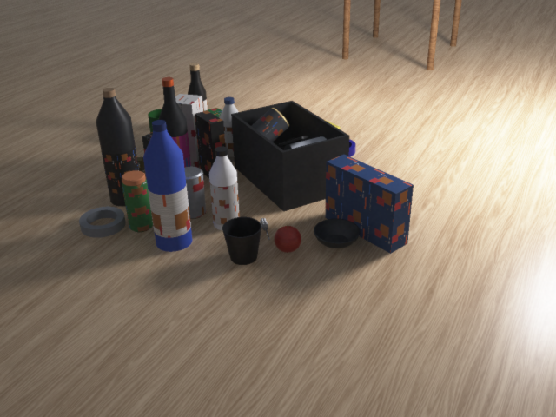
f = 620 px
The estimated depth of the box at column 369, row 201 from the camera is 1.4 m.
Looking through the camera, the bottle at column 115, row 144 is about 1.6 m away.
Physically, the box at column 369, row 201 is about 0.2 m in length.
